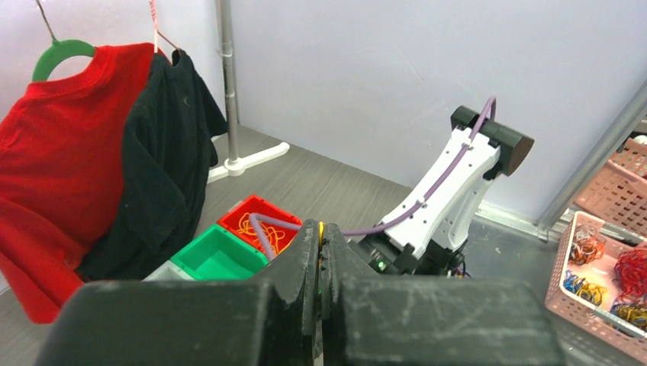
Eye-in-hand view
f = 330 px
Which has more distance from the camera: point (525, 82) or point (99, 64)?

point (525, 82)

Give the depth of point (302, 90) relative to the camera. [centimetres]

98.9

Compared with point (593, 65), is point (156, 245) farther from the camera?

nope

How far is point (329, 75) from where the picture was taken? [centimetres]

92.2

How much distance separates the camera from point (381, 107)? [centimetres]

91.0

